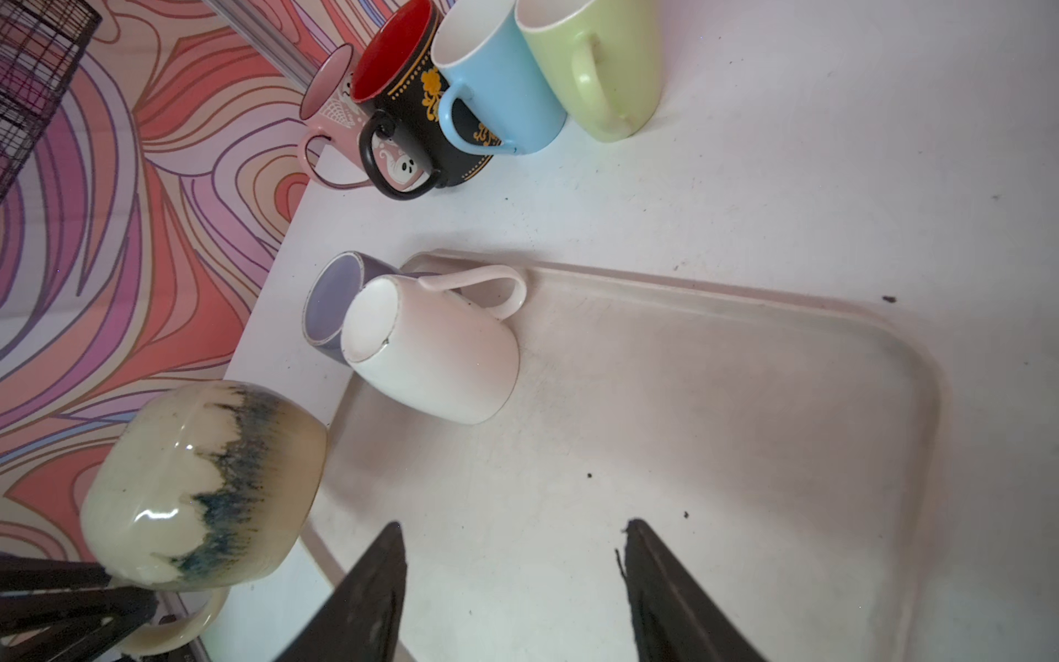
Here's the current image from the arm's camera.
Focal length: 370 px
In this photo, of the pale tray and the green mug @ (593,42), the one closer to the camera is the pale tray.
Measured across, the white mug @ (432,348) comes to 3.2 inches.
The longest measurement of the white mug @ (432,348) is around 4.5 inches.
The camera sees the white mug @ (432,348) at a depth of 8.4 inches.
